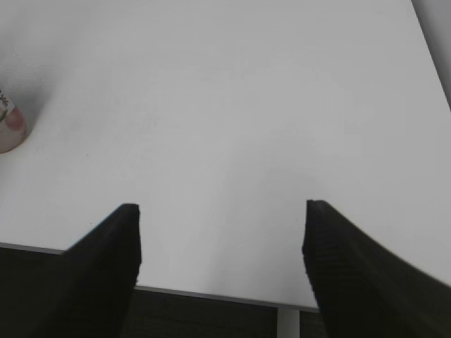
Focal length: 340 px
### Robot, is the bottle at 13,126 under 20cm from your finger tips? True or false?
false

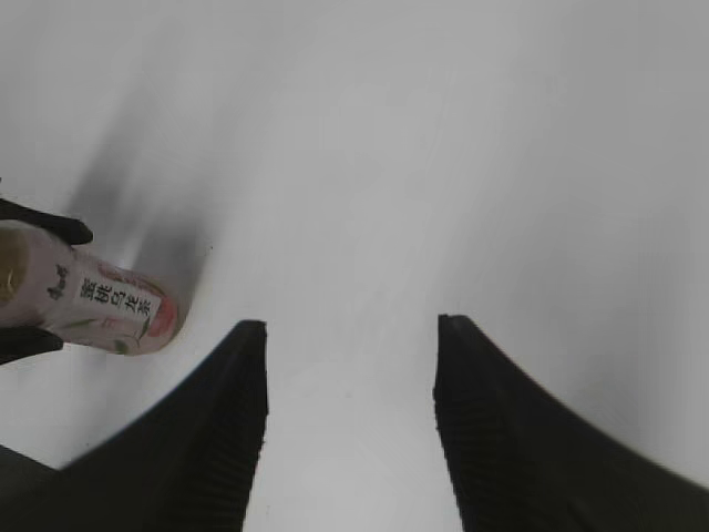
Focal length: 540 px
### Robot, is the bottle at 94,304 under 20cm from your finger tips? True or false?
false

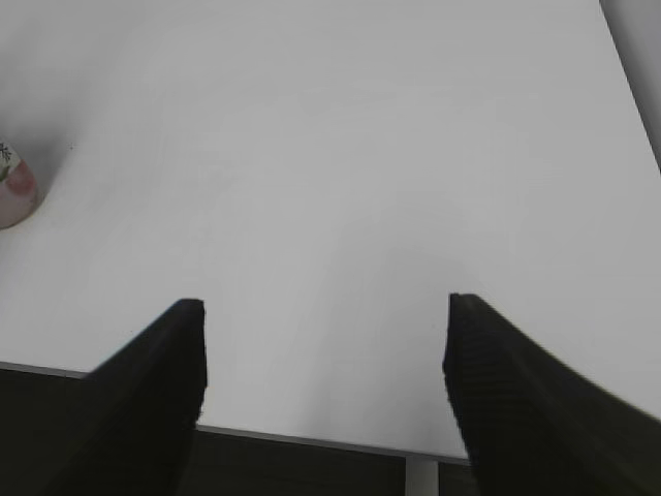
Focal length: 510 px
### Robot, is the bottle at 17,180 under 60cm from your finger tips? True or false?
true

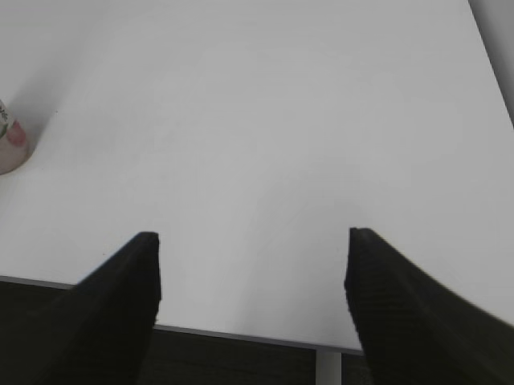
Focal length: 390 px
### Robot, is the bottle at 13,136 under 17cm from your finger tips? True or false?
false

